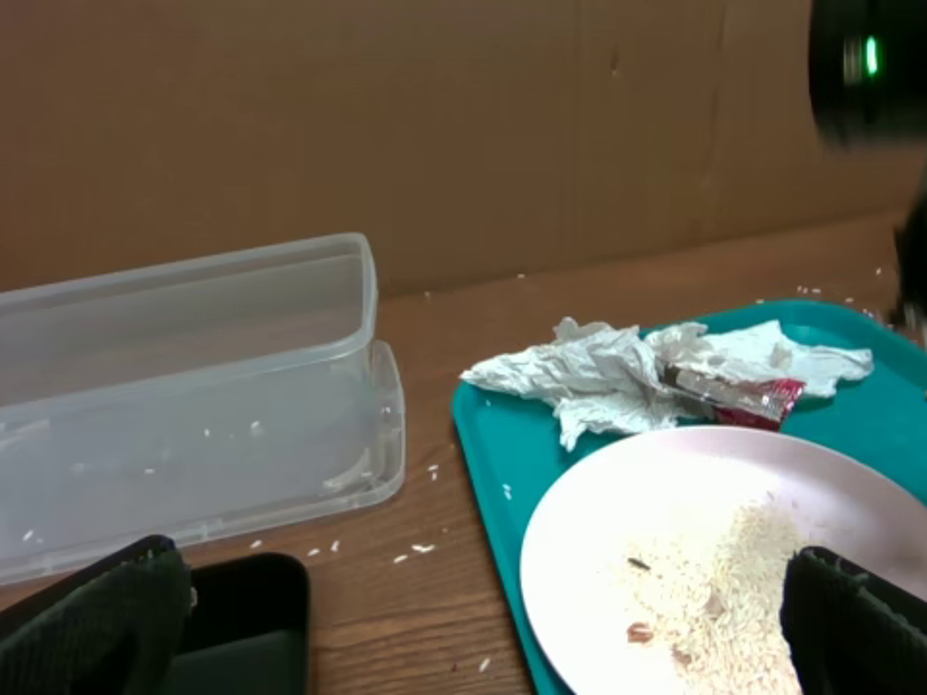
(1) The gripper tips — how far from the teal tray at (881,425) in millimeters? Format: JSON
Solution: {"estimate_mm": 354}
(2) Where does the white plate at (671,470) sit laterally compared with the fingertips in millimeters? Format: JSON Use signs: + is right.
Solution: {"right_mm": 97}
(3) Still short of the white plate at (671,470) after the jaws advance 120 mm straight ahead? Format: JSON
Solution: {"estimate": true}
